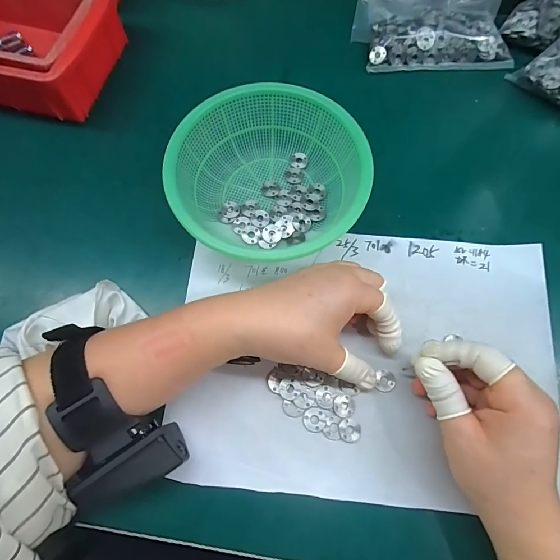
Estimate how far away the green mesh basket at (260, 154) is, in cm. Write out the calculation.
Opposite edges: (162, 171), (373, 171)
True size ≈ 17.9 cm
Size in the image = 373 - 162 = 211 px
Focal length ≈ 370 px
Depth = focal length × true size / size in the image = 370 × 17.9 / 211 = 31.4 cm
